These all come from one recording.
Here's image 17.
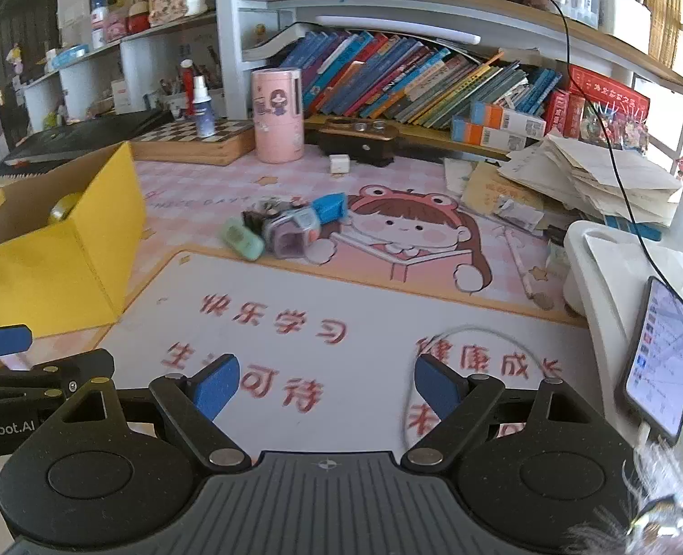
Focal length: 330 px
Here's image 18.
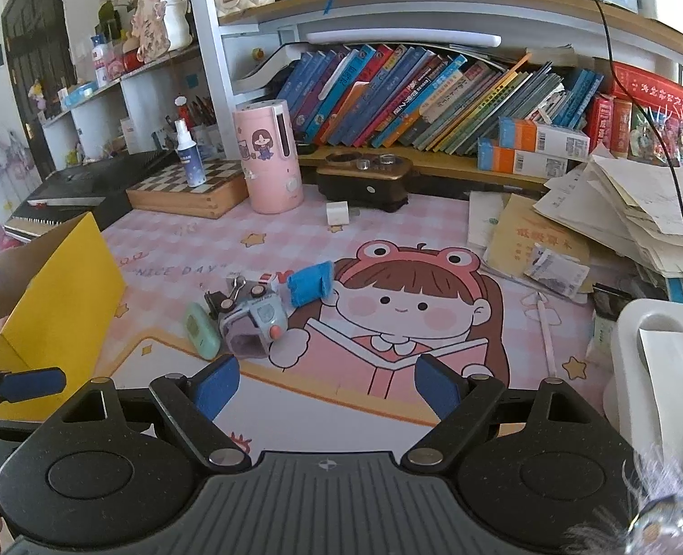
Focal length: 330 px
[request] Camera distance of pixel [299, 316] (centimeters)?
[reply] around 32.1 centimetres
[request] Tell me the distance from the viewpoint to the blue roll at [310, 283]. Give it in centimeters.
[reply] around 32.3 centimetres
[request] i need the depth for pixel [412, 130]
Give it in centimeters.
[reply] around 54.3 centimetres
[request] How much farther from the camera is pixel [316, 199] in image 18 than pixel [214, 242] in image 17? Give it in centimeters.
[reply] 14.5 centimetres
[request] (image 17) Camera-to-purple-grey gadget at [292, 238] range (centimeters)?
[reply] around 34.3 centimetres
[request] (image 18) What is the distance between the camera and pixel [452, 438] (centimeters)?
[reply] around 6.2 centimetres
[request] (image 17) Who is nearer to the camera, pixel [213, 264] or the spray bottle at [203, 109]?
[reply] pixel [213, 264]
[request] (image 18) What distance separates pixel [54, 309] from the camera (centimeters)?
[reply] around 23.2 centimetres
